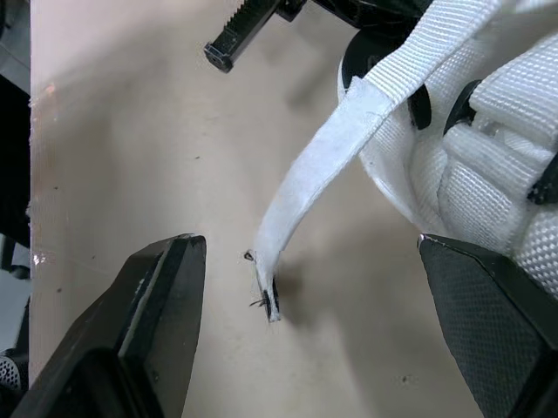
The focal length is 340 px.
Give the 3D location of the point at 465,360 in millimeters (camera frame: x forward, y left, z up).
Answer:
(79, -43, -35)

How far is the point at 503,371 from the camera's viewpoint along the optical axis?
0.213 feet

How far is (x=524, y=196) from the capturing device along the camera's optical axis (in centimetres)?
7.4

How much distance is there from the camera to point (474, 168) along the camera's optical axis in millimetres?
88

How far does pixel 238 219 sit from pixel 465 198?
9.0 centimetres

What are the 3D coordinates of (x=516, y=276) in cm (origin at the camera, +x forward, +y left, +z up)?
(6.9, -4.8, -1.3)

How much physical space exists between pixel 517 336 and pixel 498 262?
17 mm

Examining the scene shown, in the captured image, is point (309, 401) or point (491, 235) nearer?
point (491, 235)

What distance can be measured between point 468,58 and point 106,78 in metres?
0.216

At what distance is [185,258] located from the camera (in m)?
0.079

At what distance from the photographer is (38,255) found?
0.178m

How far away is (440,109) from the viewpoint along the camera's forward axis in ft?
0.355

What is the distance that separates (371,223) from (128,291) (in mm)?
93

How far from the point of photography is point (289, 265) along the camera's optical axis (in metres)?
0.135

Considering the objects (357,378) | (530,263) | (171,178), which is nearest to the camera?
(530,263)

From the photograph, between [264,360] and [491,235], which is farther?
[264,360]

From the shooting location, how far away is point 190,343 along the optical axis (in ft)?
0.258

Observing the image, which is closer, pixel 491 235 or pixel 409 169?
pixel 491 235

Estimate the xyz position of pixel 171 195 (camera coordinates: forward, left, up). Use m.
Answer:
(0.168, 0.053, 0.008)

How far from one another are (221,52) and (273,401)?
0.136m

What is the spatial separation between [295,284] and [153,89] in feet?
0.491

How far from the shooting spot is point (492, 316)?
0.068m

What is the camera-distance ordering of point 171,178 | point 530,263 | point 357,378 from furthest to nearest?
point 171,178
point 357,378
point 530,263
